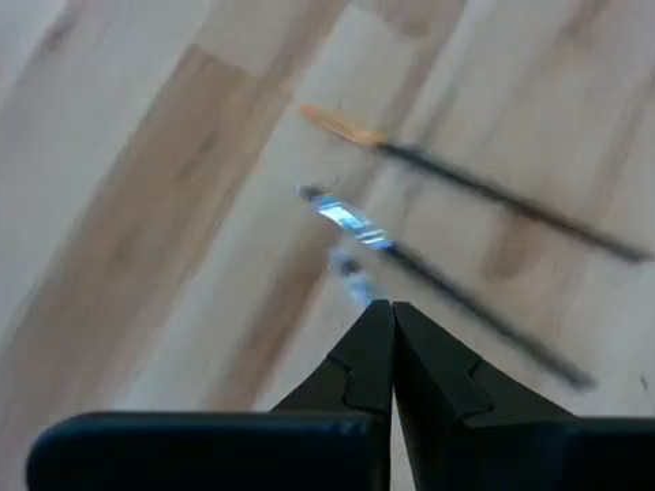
Q1. Estimate the distance from the camera to the spot at pixel (576, 188).
[A] 0.103 meters [B] 0.194 meters [C] 0.366 meters
A1. [B]

Q2. Range to the spot at pixel (134, 285)?
[A] 0.113 meters [B] 0.333 meters [C] 0.162 meters [D] 0.232 meters
A2. [C]

Q3. Is the spot at pixel (264, 265) less than 0.076 meters away from where the picture was taken?
[A] Yes [B] No
A3. [B]

